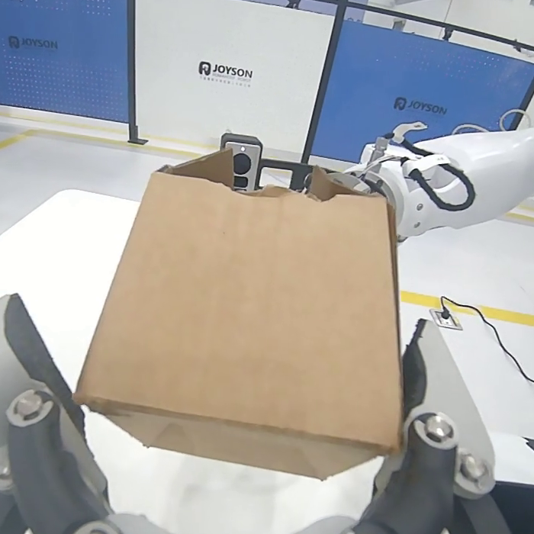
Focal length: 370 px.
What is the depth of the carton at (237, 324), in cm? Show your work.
Real span ≈ 8.3 cm
Edge pixels: (102, 310), (399, 342)
Span in the image = √((399 - 102)² + (342 - 310)²) = 299 px
Distance = focal length × real span / span in the image = 370 × 8.3 / 299 = 10.3 cm
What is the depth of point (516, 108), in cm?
252.0
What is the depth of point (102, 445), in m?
0.31
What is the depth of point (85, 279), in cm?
48.9
